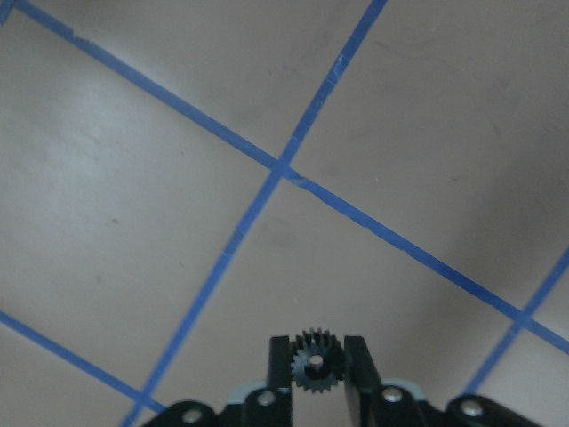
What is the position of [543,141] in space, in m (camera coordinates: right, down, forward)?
(0.199, -0.054, 0.322)

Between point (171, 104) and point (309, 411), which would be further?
point (309, 411)

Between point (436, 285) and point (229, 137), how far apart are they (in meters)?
0.210

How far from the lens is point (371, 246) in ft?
1.116

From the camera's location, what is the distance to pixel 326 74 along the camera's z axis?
0.319 meters

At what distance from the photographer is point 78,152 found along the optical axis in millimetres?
335

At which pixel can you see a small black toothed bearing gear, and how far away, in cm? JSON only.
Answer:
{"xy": [313, 358], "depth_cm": 15.3}

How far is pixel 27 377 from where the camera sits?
1.215 ft

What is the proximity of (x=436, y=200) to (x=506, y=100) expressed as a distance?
0.093 metres

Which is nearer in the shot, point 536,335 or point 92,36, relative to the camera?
point 92,36

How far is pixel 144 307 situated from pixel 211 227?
0.093 meters

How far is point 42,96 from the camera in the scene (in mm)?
329

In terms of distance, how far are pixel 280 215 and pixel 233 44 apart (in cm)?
13.9

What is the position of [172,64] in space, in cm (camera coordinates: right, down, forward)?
(-9.2, -11.5, 32.2)

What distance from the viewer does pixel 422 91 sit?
0.319 m

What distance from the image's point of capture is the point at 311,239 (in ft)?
1.118

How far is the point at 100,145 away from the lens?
1.095 feet
